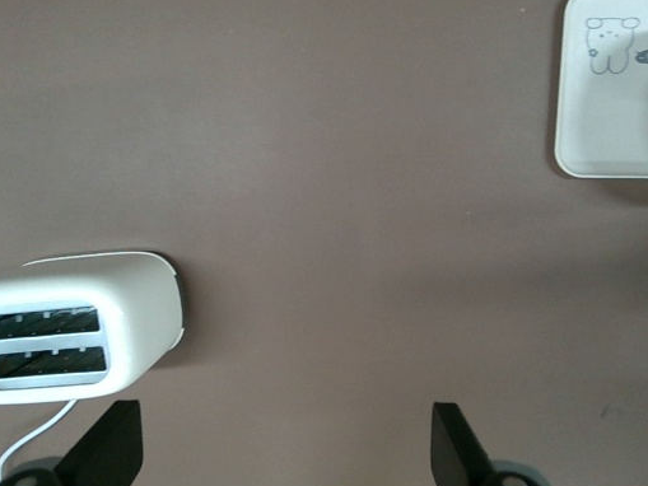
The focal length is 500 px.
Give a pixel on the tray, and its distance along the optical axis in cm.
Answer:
[601, 127], 58.9 cm

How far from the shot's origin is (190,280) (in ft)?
2.087

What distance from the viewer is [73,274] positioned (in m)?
0.525

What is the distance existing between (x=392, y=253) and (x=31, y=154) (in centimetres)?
47.8

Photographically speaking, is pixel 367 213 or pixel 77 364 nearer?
pixel 77 364

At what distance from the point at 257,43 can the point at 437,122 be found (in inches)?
9.32

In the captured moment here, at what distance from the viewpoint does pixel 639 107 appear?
0.584m

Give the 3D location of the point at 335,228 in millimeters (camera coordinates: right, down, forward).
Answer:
(14, -18, 621)

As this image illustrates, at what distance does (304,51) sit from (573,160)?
0.349 metres

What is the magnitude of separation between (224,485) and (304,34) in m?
0.601

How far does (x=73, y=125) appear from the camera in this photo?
61.5cm

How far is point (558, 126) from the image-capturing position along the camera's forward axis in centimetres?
59.1

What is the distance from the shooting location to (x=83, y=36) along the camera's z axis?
0.600 meters

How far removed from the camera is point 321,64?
59.5 cm

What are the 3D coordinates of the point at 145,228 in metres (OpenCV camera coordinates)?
(-0.229, -0.019, 0.629)

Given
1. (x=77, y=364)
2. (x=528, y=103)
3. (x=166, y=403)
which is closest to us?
(x=77, y=364)

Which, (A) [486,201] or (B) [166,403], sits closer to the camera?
(A) [486,201]

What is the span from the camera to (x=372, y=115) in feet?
1.970
